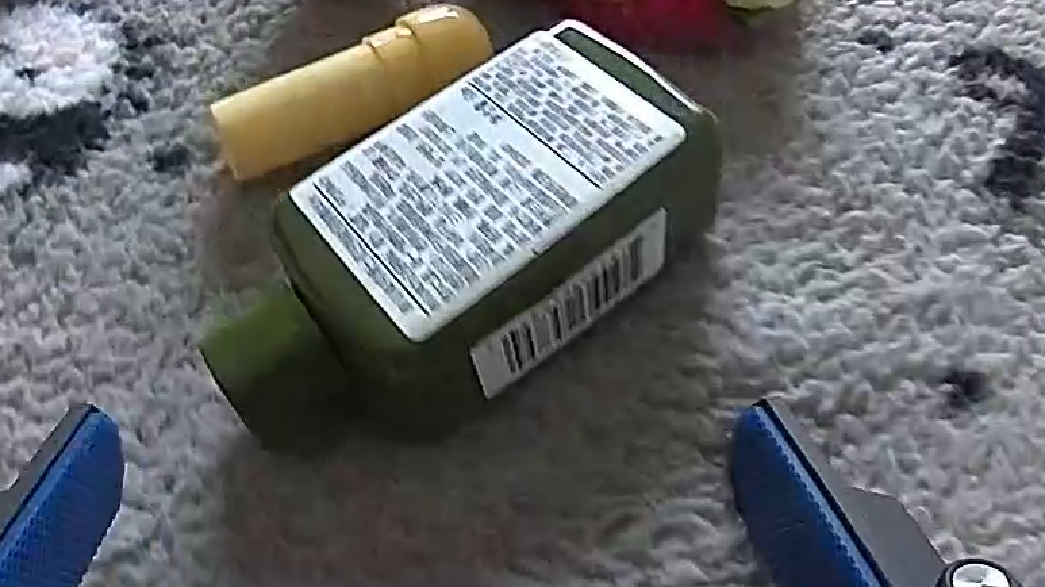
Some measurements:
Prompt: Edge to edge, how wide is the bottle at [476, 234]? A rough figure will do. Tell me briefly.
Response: The width of the bottle at [476, 234] is 4 centimetres.

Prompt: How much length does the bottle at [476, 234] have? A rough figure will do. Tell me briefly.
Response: The longest measurement of the bottle at [476, 234] is around 8 centimetres.

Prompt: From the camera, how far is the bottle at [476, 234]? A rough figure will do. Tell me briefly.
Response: In this image, the depth of the bottle at [476, 234] is roughly 11 centimetres.

